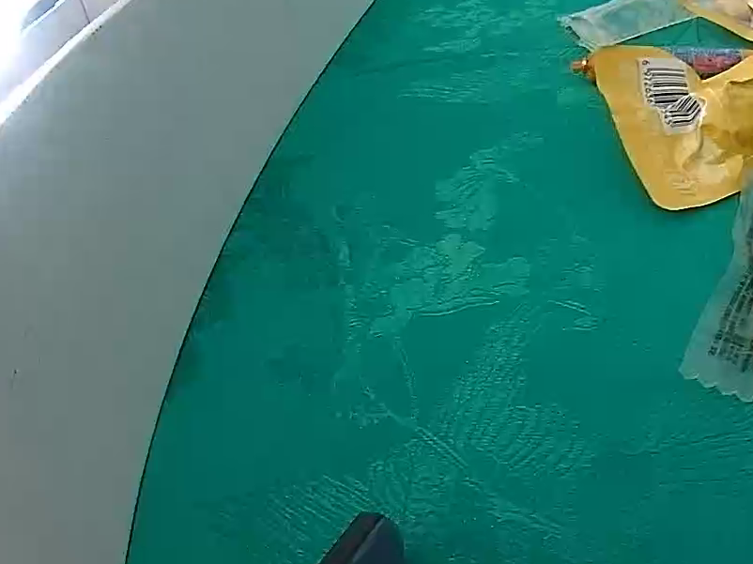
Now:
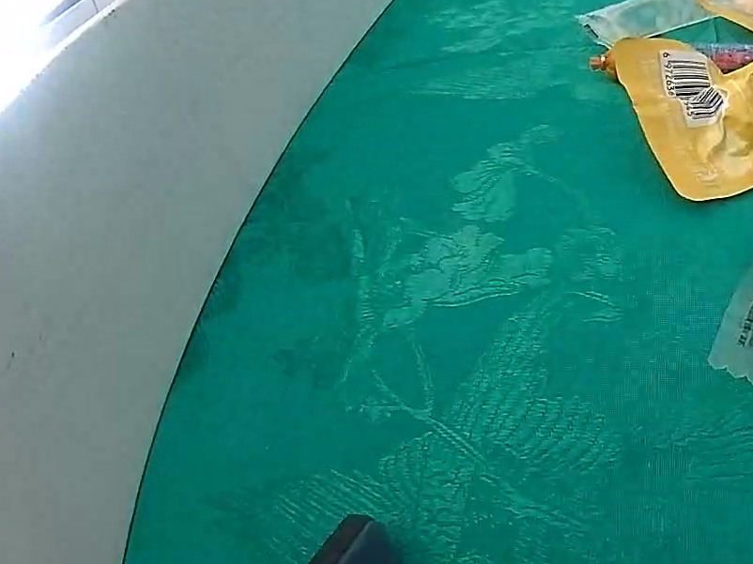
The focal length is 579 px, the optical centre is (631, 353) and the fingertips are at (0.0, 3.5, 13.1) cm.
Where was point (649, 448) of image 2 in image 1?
[622, 454]
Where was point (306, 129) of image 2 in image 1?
[291, 133]
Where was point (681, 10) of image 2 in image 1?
[663, 11]
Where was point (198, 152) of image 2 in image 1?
[188, 158]
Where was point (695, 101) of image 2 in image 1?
[673, 109]
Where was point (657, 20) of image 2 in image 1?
[639, 21]
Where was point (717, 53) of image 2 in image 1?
[697, 58]
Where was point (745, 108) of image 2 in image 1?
[722, 116]
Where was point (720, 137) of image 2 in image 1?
[697, 145]
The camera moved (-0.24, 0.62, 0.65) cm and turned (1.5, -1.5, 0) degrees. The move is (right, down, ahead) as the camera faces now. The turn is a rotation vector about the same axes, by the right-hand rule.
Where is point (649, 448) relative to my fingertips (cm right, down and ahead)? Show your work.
Match in image 1: (622, 454)
Lens distortion: small
With the camera's turn undone = (622, 454) rotated by (-1.5, 1.5, 0) degrees = (637, 470)
Shift in y = 470 - 448 = 22 px
Pixels from centre = 470 - 353 = 117 px
Depth = (focal length * move down - pixels from centre * move ahead) / shift = (579 * 0.62 - 117 * 0.65) / 22 = (358.98 - 76.05) / 22 = 282.93 / 22 = 12.9 cm
Right of the camera = (x - centre x) * depth / focal length = (649 - 631) * 12.9 / 579 = 0.4 cm
Down from the camera = (y - centre y) * depth / focal length = (448 - 353) * 12.9 / 579 = 2.1 cm
Offset = (right, down, depth) - fingertips = (0.4, 2.1, 12.9) - (0.0, 3.5, 13.1) = (0.4, -1.4, -0.2) cm
Between the fingers? maybe
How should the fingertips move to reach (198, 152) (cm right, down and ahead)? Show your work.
Match in image 1: (188, 158)
Lens distortion: too large to triangulate
Depth: about 14.3 cm
Right of the camera: about -14.4 cm
Down from the camera: about -6.7 cm
Offset = (right, down, depth) - fingertips = (-14.4, -6.7, 14.3) - (0.0, 3.5, 13.1) = (-14.4, -10.2, 1.2) cm
Between the fingers? no
